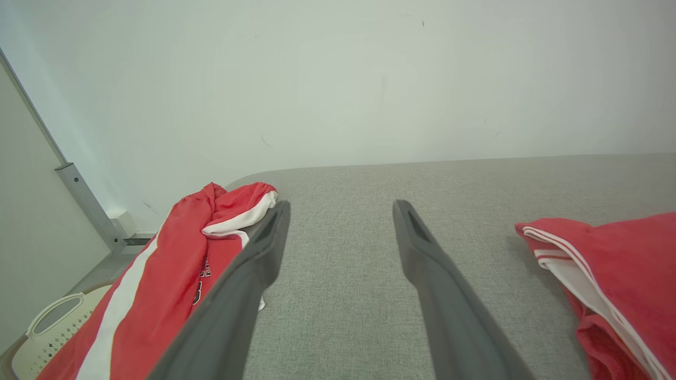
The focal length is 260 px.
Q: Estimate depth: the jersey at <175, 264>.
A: 0.294 metres
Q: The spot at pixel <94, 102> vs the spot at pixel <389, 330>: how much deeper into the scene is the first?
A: 0.480 metres
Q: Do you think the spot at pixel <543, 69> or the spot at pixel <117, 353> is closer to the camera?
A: the spot at pixel <117, 353>
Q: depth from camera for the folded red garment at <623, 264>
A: 0.201 metres
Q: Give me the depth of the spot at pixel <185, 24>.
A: 0.581 metres
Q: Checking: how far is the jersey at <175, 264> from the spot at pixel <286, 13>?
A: 0.553 metres
